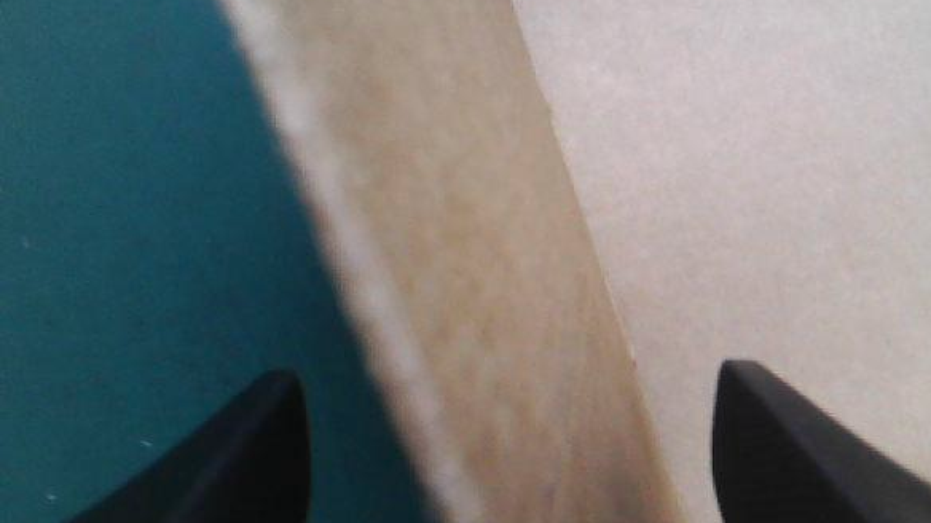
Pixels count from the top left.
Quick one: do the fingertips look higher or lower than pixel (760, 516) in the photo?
The fingertips are higher in the photo.
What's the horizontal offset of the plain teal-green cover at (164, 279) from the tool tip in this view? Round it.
Approximately 8 centimetres left.
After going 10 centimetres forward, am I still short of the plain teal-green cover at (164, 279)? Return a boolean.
false
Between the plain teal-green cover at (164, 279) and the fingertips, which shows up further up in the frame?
In the frame, the plain teal-green cover at (164, 279) appears further up.
